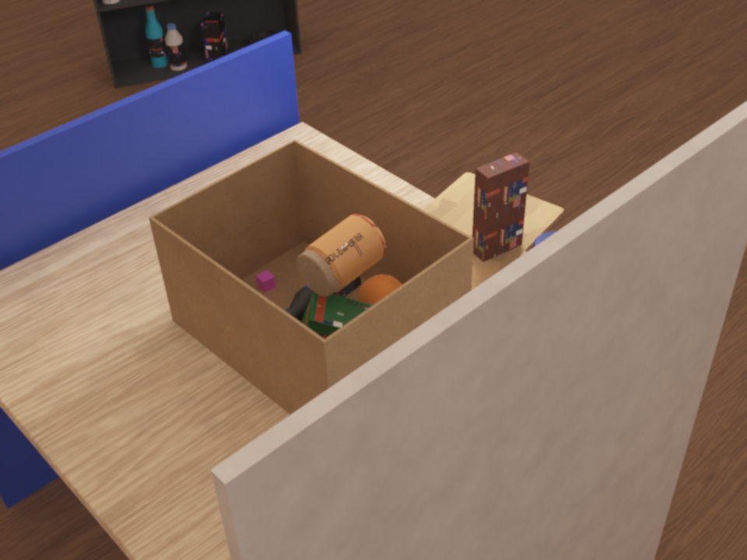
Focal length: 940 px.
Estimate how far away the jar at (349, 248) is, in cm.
140.5
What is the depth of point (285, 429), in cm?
78.7
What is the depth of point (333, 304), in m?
1.411
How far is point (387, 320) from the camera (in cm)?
132.2
